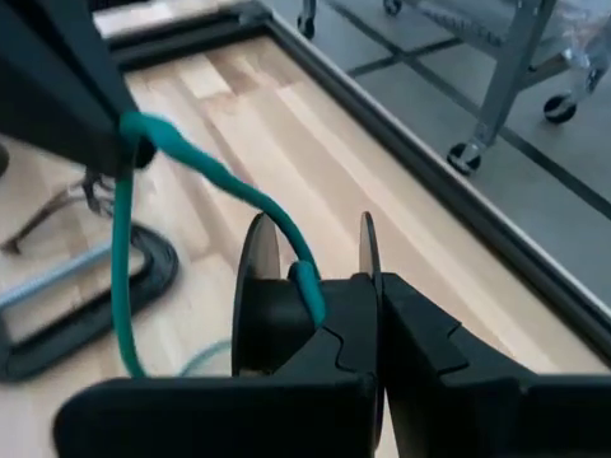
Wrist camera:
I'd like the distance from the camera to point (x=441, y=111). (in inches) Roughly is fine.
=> 69 inches
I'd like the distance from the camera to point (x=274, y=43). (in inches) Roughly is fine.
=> 23 inches
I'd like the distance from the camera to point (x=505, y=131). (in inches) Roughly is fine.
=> 66 inches
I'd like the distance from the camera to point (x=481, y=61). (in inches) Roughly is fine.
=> 79 inches
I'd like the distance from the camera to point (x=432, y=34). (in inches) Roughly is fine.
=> 86 inches
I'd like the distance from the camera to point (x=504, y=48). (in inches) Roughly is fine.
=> 45 inches
